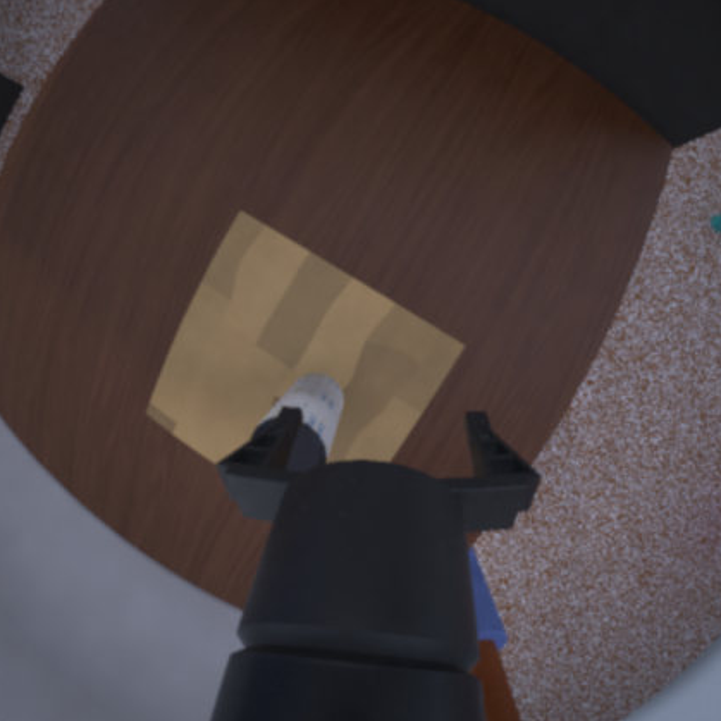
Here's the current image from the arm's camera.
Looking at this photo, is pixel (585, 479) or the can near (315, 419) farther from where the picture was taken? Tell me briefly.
Of pixel (585, 479) and the can near (315, 419), the one farther from the camera is pixel (585, 479).
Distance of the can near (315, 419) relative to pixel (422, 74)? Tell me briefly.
The direct distance between pixel (422, 74) and the can near (315, 419) works out to 356 millimetres.
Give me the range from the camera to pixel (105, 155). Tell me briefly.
Pixel (105, 155) lies at roughly 318 millimetres from the camera.
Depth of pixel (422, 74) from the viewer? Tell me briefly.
From where the picture was taken, pixel (422, 74) is about 288 millimetres away.
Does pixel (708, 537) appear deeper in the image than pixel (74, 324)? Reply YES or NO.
YES
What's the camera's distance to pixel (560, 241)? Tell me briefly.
The camera sees pixel (560, 241) at a depth of 317 millimetres.
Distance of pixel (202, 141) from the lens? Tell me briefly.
The distance between the lens and pixel (202, 141) is 313 millimetres.
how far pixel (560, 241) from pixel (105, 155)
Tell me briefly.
Straight-line distance, pixel (560, 241) to pixel (105, 155): 553 millimetres.
